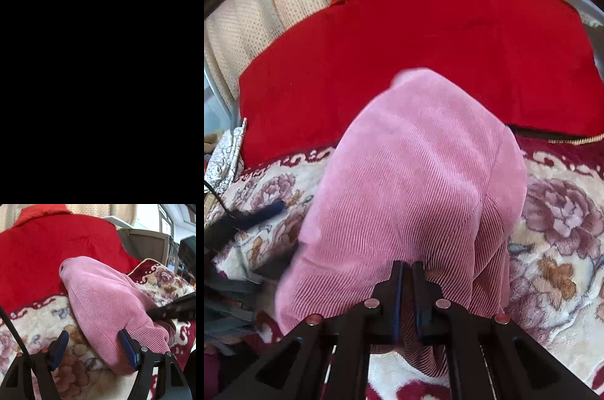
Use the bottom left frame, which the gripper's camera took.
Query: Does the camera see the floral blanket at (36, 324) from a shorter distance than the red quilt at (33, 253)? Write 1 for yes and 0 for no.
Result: 1
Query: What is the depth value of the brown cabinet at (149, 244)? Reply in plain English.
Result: I'd estimate 65.4cm.
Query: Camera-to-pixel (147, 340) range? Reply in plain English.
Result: Roughly 9.6cm.
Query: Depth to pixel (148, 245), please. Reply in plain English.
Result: It's 66.5cm away.
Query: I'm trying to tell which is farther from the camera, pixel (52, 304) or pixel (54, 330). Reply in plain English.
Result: pixel (52, 304)
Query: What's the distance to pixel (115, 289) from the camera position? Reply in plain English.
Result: Looks like 15.8cm.
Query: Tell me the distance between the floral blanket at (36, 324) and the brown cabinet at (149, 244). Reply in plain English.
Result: roughly 99.7cm
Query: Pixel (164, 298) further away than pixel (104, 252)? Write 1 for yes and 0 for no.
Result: 0
